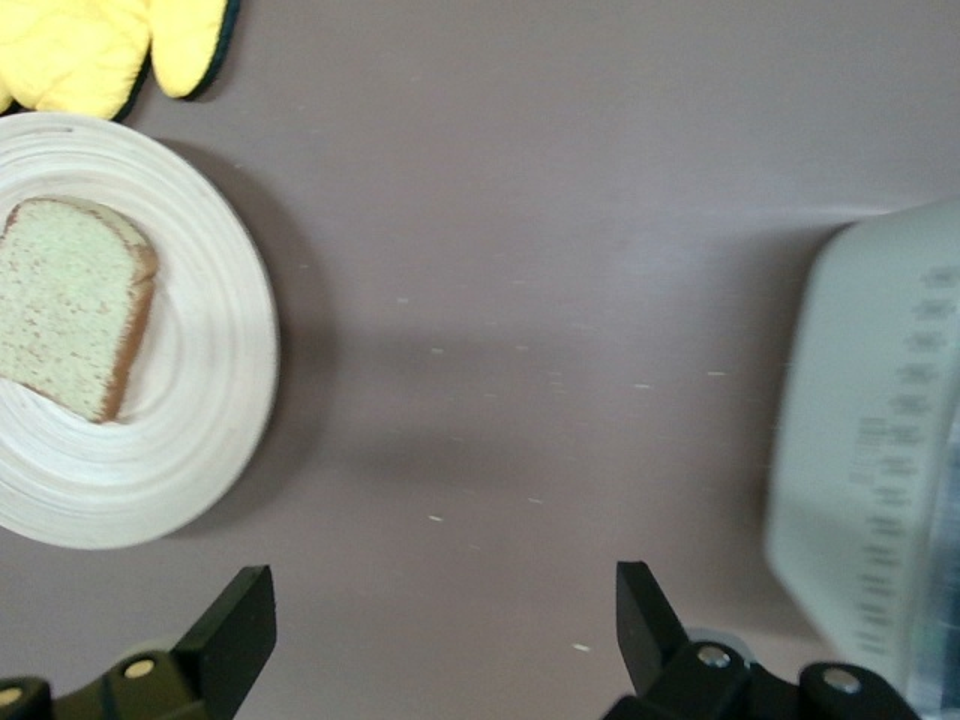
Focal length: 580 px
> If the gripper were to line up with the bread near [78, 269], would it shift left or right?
left
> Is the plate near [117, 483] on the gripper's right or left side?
left
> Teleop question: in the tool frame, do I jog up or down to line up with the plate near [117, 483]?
down
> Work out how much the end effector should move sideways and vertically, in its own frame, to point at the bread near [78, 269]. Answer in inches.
10.5 to the left and 3.8 up
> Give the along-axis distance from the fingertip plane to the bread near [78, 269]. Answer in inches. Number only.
9.8
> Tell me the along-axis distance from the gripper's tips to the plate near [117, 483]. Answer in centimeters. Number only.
26.2
